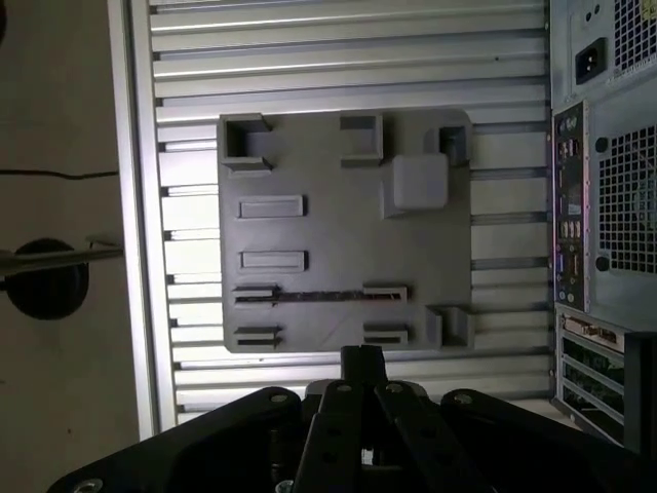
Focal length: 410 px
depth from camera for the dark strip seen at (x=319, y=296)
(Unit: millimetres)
about 351 mm
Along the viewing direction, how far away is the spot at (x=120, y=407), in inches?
about 47 in
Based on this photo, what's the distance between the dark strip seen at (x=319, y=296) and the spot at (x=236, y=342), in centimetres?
about 8 cm
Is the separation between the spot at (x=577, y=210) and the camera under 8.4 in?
no
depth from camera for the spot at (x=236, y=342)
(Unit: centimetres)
about 34 cm
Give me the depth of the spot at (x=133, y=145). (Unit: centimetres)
about 36 cm
